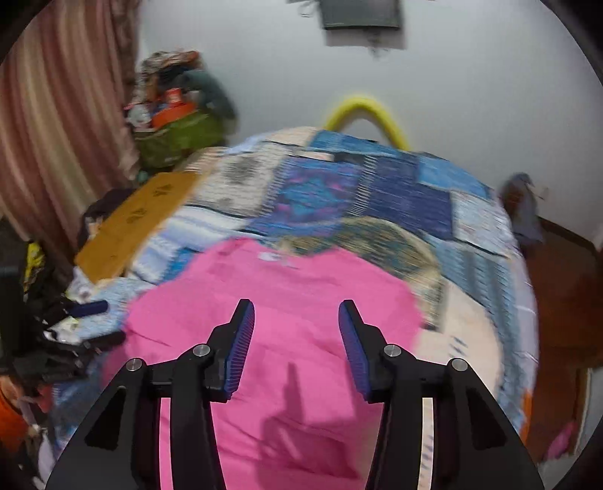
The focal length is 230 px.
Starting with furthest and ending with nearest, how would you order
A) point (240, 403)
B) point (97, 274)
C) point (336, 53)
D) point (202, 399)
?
point (336, 53), point (97, 274), point (240, 403), point (202, 399)

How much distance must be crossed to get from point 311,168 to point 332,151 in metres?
0.10

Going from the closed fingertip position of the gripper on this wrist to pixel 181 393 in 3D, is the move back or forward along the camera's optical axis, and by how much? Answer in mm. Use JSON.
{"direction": "back", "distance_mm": 74}

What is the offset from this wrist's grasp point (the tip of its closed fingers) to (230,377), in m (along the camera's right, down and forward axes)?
(-0.022, 0.006, -0.062)

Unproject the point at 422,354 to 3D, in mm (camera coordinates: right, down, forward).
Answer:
(135, 109, 200)

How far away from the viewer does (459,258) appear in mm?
320

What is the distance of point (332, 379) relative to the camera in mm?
188

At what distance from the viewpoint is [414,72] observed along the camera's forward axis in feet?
2.61

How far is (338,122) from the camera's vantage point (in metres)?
1.19

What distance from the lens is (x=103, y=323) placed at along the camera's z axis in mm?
319

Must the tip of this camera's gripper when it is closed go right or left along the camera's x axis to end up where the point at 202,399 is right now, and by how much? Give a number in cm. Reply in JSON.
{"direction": "left", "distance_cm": 2.8}

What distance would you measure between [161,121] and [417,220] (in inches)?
58.46

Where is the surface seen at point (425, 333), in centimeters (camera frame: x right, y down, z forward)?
(14.3, 9.0, 21.4)

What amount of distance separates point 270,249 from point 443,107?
122.3cm

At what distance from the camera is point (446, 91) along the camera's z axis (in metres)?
0.78

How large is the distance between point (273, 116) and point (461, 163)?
1.20 meters

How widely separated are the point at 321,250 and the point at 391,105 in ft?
3.73

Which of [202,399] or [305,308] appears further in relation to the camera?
[305,308]

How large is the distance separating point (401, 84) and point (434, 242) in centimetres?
103.9

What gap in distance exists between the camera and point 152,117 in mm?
1234

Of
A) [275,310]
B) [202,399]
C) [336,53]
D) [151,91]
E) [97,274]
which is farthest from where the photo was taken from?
[151,91]

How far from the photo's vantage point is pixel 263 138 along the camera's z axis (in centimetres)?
64.7

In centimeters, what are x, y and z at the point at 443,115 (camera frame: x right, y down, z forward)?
(78.7, -71.0, 89.3)

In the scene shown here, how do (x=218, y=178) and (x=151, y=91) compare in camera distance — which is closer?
(x=218, y=178)

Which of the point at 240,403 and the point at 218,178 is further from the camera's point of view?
the point at 218,178

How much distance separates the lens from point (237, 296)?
260 millimetres

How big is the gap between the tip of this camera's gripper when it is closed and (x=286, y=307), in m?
0.12
